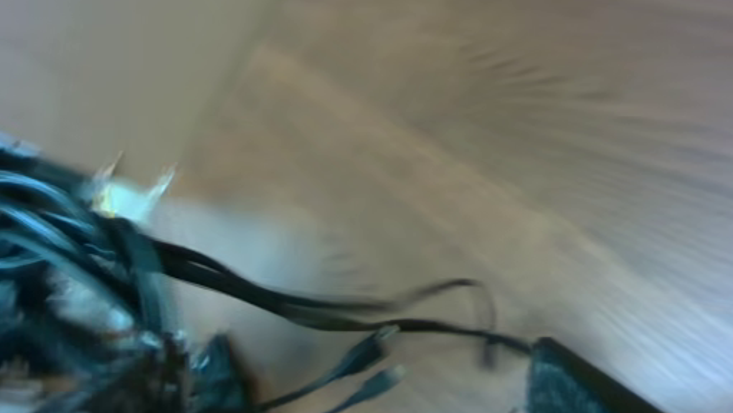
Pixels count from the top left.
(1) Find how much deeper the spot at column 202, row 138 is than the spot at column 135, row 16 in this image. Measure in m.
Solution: Around 0.12 meters
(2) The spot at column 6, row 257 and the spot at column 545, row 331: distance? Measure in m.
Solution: Around 0.36 meters
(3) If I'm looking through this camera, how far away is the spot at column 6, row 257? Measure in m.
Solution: Around 0.18 meters
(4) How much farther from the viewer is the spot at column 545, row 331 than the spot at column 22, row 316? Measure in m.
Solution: Around 0.21 meters
